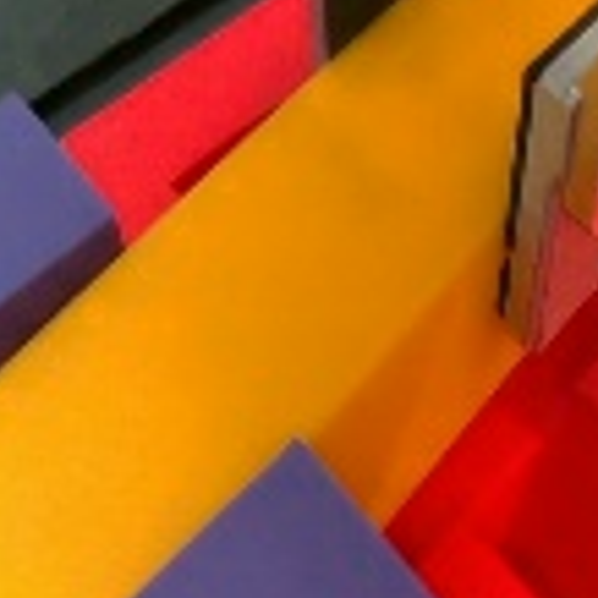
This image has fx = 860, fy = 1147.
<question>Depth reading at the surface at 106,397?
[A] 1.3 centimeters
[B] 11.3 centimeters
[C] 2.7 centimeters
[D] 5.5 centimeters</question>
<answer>[B] 11.3 centimeters</answer>
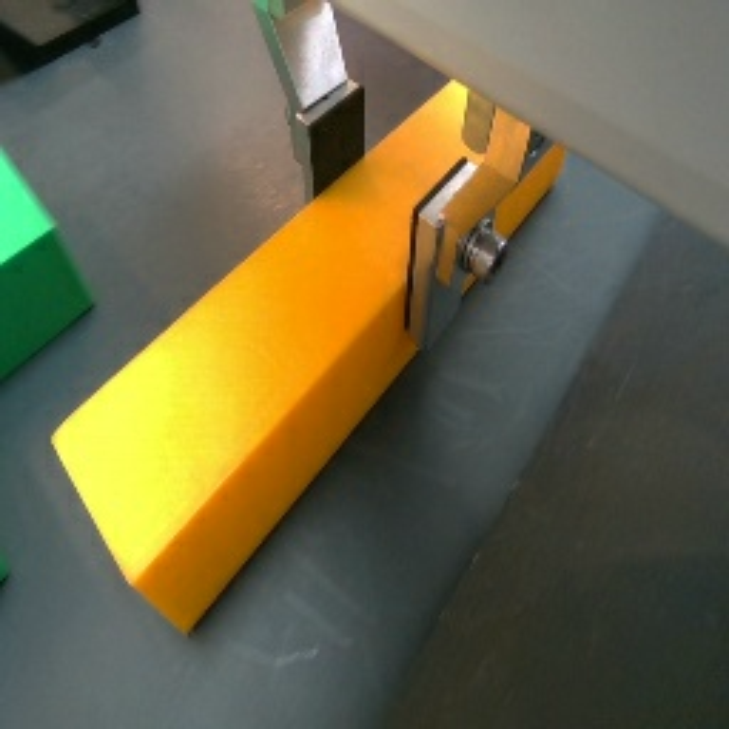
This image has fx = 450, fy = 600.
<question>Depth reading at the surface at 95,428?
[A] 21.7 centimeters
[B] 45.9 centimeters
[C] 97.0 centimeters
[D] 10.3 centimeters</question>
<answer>[D] 10.3 centimeters</answer>
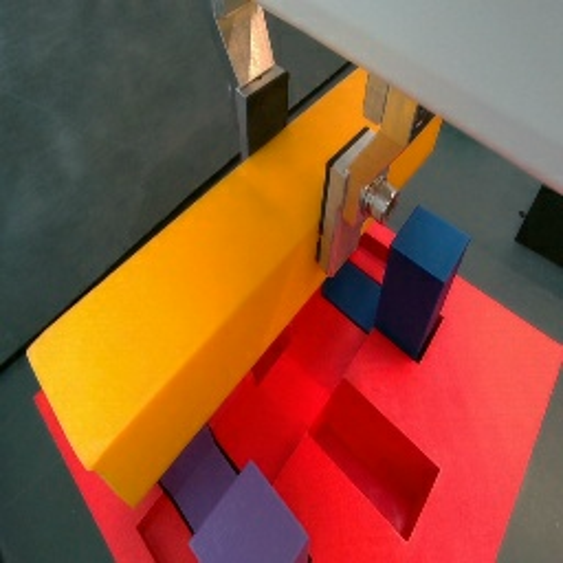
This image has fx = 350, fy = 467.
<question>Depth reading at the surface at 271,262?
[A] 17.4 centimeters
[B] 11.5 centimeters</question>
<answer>[B] 11.5 centimeters</answer>
